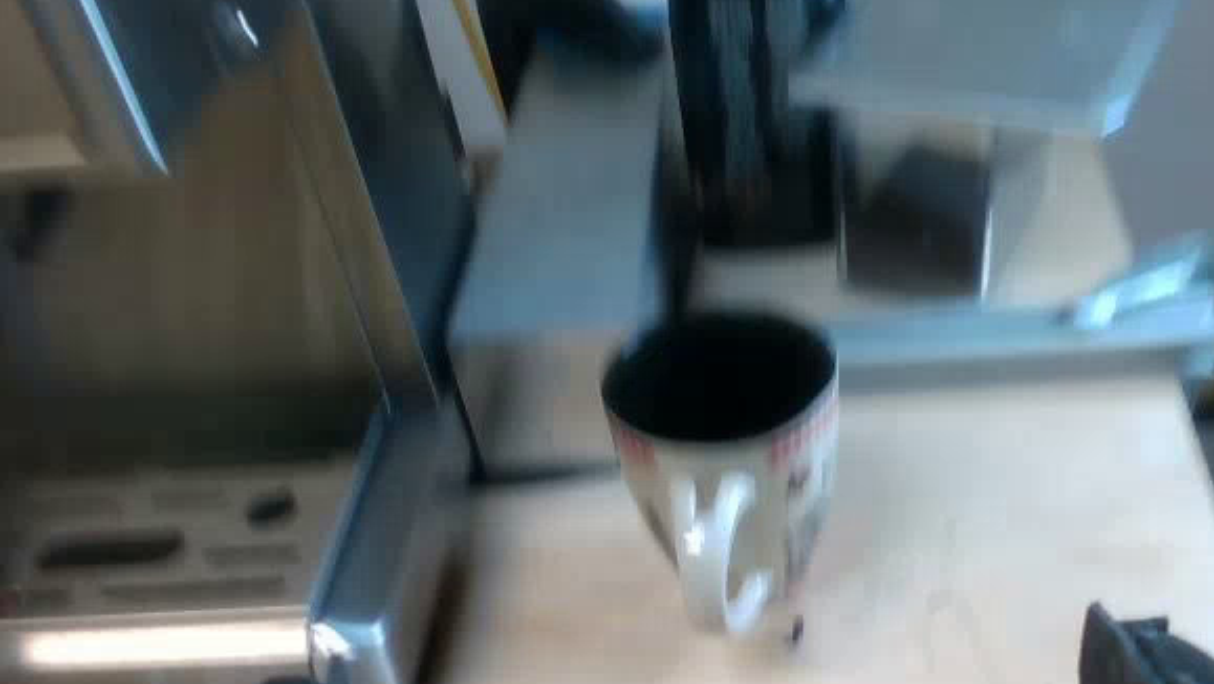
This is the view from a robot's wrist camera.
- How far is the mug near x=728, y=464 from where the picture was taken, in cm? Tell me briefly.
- From where the picture was taken, the mug near x=728, y=464 is about 42 centimetres away.
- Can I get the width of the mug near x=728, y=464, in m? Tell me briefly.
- To grasp the mug near x=728, y=464, the gripper must open about 0.07 metres.
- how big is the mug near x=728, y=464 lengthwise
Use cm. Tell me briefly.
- The object referred to as the mug near x=728, y=464 is roughly 12 centimetres long.
